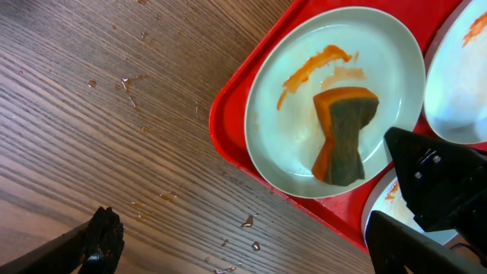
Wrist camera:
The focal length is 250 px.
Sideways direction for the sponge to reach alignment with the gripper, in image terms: left.
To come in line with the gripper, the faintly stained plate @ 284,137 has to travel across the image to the left.
